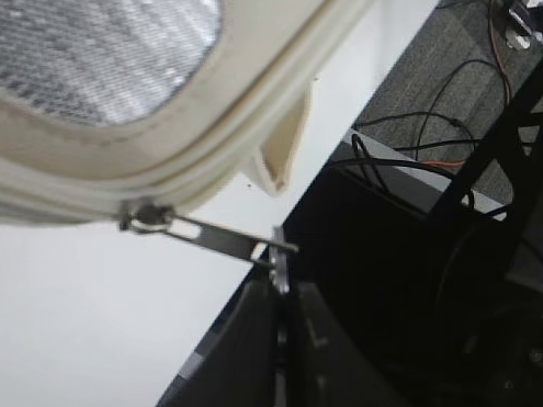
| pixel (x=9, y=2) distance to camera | 9.3 cm |
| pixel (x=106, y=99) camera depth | 10.4 cm |
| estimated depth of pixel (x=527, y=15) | 132.9 cm |
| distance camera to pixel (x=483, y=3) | 133.9 cm |
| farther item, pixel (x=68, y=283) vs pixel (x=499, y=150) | pixel (x=499, y=150) |
